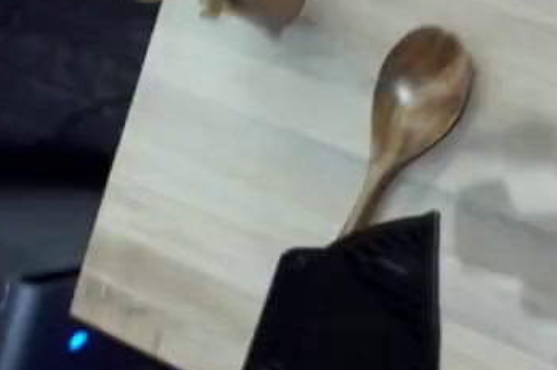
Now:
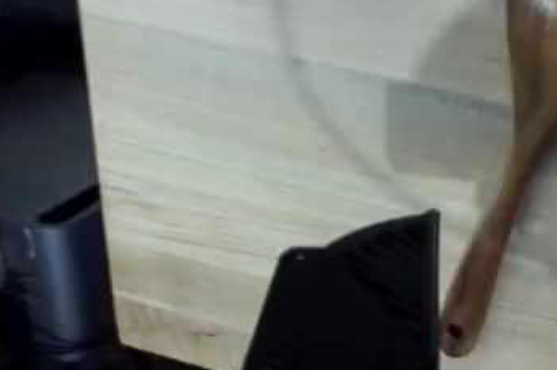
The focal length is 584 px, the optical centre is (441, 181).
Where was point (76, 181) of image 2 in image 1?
[64, 258]
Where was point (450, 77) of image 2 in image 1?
[343, 140]
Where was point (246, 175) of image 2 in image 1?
[206, 188]
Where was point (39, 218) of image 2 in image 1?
[22, 277]
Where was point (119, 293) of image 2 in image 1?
[86, 269]
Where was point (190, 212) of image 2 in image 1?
[161, 210]
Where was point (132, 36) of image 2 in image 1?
[168, 91]
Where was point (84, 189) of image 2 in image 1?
[68, 265]
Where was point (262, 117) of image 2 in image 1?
[228, 151]
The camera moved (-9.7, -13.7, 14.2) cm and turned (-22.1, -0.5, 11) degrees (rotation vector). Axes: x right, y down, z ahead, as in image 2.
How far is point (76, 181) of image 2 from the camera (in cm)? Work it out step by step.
Match in image 1: (64, 258)
Lens distortion: small
Without the rotation = (64, 258) rotated by (22.1, 0.5, -11) degrees = (71, 102)
Shift in y = 102 - 181 = -79 px
Pixels from centre = 102 - 181 = -79 px
Depth = (focal length * move down - pixels from centre * move ahead) / shift = (584 * (-13.7) - (-79) * 14.2) / (-79) = (-8000.8 - (-1121.8)) / (-79) = -6879 / (-79) = 87.1 cm
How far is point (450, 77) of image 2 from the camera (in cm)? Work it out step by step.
Match in image 1: (343, 140)
Lens distortion: small
Without the rotation = (343, 140) rotated by (22.1, 0.5, -11) degrees = (309, -81)
Shift in y = -81 - 77 = -158 px
Pixels from centre = -81 - 181 = -262 px
Depth = (focal length * move down - pixels from centre * move ahead) / shift = (584 * (-13.7) - (-262) * 14.2) / (-158) = (-8000.8 - (-3720.4)) / (-158) = -4280.4 / (-158) = 27.1 cm
